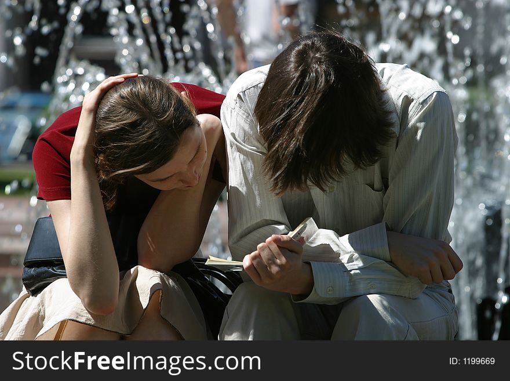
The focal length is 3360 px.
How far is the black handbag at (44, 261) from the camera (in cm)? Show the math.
Endpoints: (37, 219), (52, 281)
Actual span ≈ 9.1 cm
Span in pixels = √((52 - 37)² + (281 - 219)²) = 64 px
Distance from the camera = focal length · actual span / span in pixels = 3360 · 9.1 / 64 = 477.8 cm
